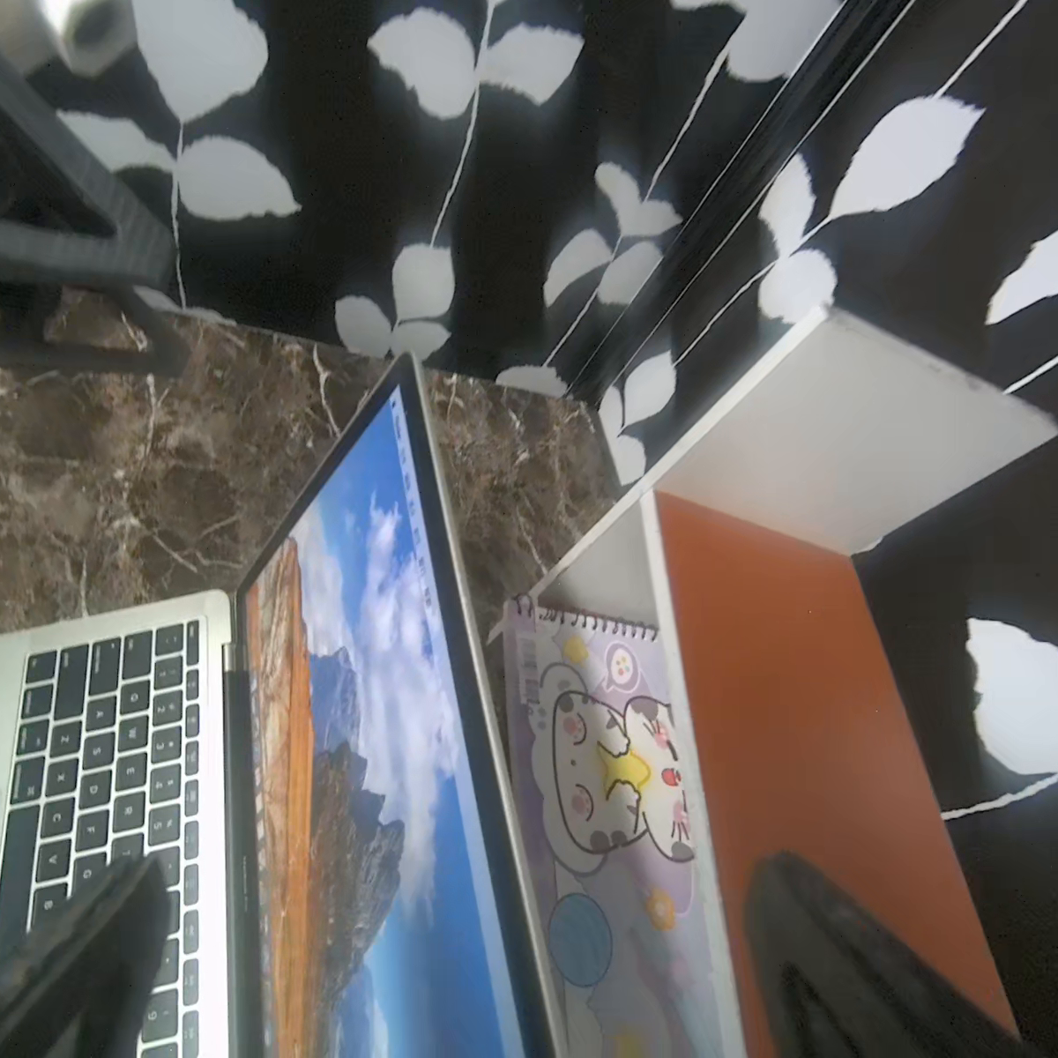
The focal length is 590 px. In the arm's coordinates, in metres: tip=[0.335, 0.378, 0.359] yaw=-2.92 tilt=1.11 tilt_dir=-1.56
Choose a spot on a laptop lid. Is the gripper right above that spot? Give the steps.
Laptop lid: pixel (383, 957)
Where the gripper would land: (253, 947)
Gap right in the image ≈ 0.027 m
Gap up in the image ≈ -0.006 m
Image right, in the arm's axes = (cos(yaw), sin(yaw)) = (cos(-2.92), sin(-2.92)) = (-0.976, -0.220)
Image up, in the arm's axes = (-sin(yaw), cos(yaw)) = (0.220, -0.976)
Move = gap right × image right + gap up × image up = 0.027 × (-0.976, -0.220) + (-0.006) × (0.220, -0.976) = (-0.028, 0.000) m
Target = tip + move = (0.335, 0.378) + (-0.028, 0.000) = (0.307, 0.378) m
Distance to move = √((-0.028)² + 0.000²) = 0.028 m
Lined up (within 0.02 m)? 0.028 ≥ 0.02, so no
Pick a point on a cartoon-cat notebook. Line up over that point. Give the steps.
Cartoon-cat notebook: pixel (601, 784)
Where the gripper would land: (253, 947)
Gap right in the image ≈ 0.187 m
Gap up in the image ≈ 0.082 m
Image right, in the arm's axes = (cos(yaw), sin(yaw)) = (cos(-2.92), sin(-2.92)) = (-0.976, -0.220)
Image up, in the arm's axes = (-sin(yaw), cos(yaw)) = (0.220, -0.976)
Move = gap right × image right + gap up × image up = 0.187 × (-0.976, -0.220) + 0.082 × (0.220, -0.976) = (-0.164, -0.121) m
Target = tip + move = (0.335, 0.378) + (-0.164, -0.121) = (0.171, 0.257) m
Distance to move = √((-0.164)² + (-0.121)²) = 0.204 m
Lined up to begin with (within 0.02 m)? 0.204 ≥ 0.02, so no
